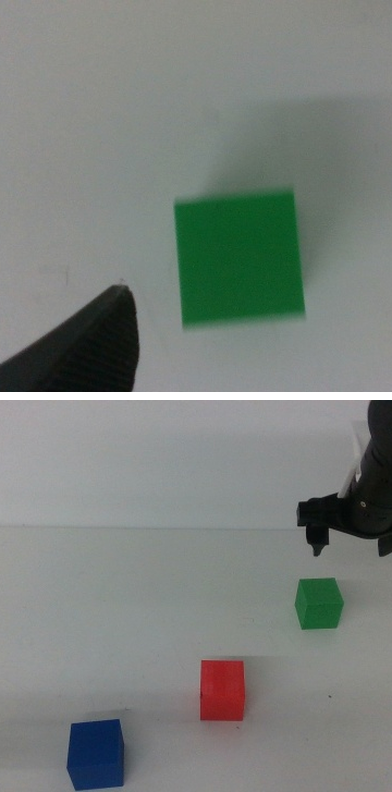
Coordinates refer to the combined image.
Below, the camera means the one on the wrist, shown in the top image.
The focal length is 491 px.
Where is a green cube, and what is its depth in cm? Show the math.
Location: (239, 259)
Edge pixels: (232, 193), (244, 321)
Size in the image = √((244 - 232)² + (321 - 193)²) = 129 px
Real size ≈ 4.9 cm
Depth = focal length × real size / size in the image = 491 × 4.9 / 129 = 18.7 cm
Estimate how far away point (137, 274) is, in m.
0.234
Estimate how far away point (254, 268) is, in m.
0.189
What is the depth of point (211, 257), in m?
0.190
